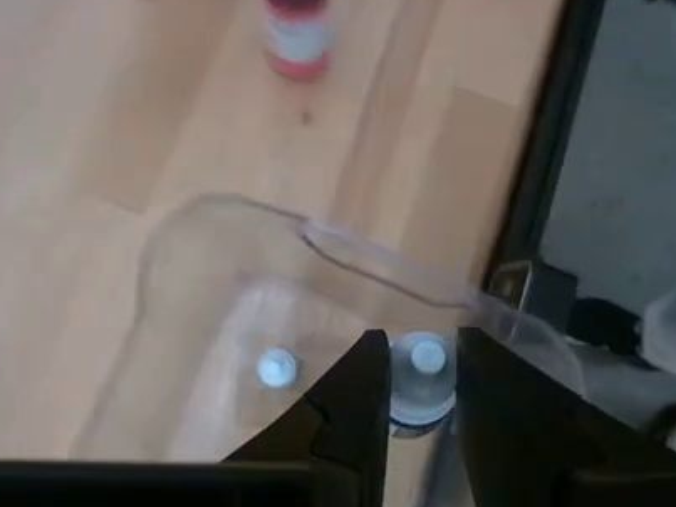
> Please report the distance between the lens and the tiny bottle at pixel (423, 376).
9.9 centimeters
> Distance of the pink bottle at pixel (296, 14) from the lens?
26.5 centimeters
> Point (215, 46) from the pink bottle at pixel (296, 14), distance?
8.3 centimeters
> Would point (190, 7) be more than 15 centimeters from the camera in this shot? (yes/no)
yes
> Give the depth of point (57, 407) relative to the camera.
28.5 centimeters
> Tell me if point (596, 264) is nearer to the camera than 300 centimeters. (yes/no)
yes
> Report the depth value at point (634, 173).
118.2 centimeters
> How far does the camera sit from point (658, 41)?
125.0 centimeters
